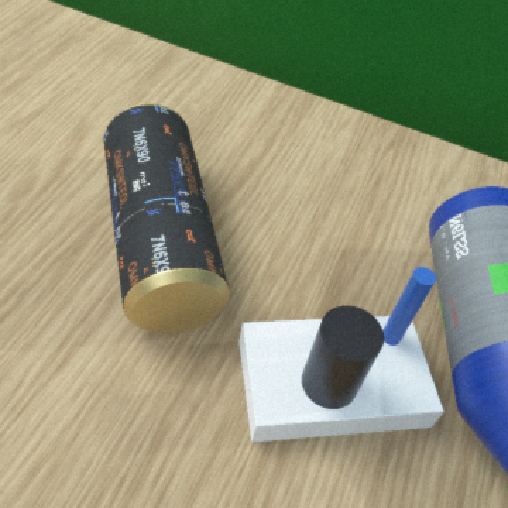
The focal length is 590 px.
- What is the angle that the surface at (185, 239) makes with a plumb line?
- 76 degrees
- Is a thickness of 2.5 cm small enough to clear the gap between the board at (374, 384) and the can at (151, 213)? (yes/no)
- no
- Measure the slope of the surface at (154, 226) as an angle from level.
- 16 degrees
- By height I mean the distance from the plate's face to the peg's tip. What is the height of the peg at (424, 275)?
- 5.2 cm
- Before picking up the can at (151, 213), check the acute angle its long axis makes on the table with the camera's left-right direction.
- 77 degrees
